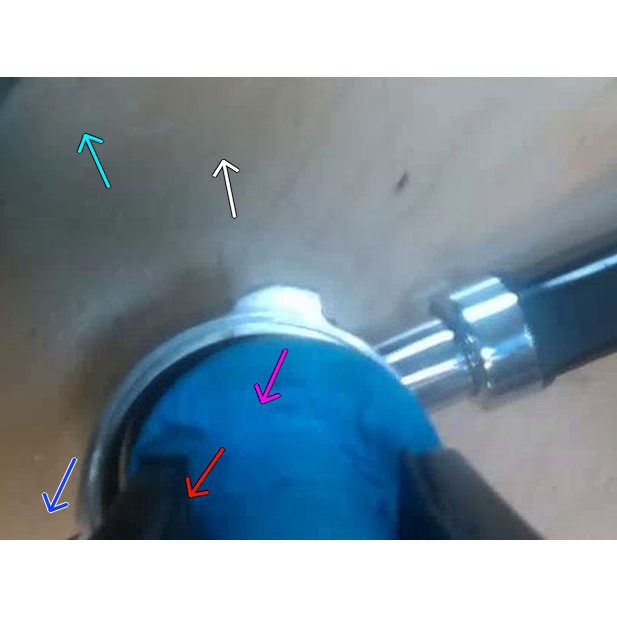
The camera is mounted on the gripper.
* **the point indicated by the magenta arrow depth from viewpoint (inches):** 5
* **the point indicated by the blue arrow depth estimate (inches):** 7
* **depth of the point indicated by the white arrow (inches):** 7
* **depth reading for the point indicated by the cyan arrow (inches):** 7
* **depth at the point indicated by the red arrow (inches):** 4
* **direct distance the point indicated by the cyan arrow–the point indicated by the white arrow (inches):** 1
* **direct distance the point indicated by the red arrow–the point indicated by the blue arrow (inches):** 3
